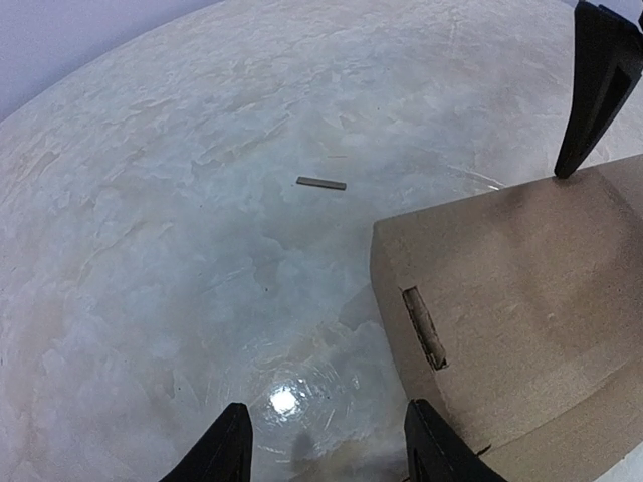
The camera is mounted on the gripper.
(1) In the eye-in-hand camera, how far vertically is the box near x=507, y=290 from the gripper's approach line?
Solution: About 1.4 cm up.
(2) Along the tool's pointing axis, how far past the tip is the box?
Solution: 4.3 cm ahead.
(3) The gripper must shift which way to line up with the box, left or right?
Solution: Looks like right.
